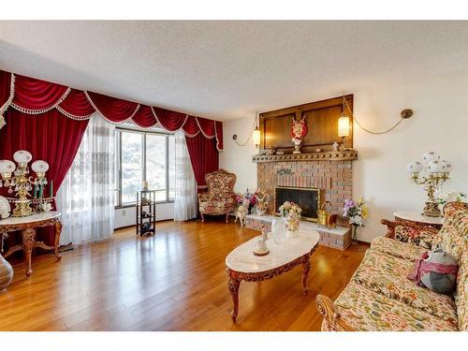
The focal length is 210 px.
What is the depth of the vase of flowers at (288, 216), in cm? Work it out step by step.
Edges: (290, 201), (290, 231)
Real size ≈ 36.5 cm
Apparent size = 231 - 201 = 30 px
Depth = focal length · real size / apparent size = 210 · 36.5 / 30 = 255.5 cm
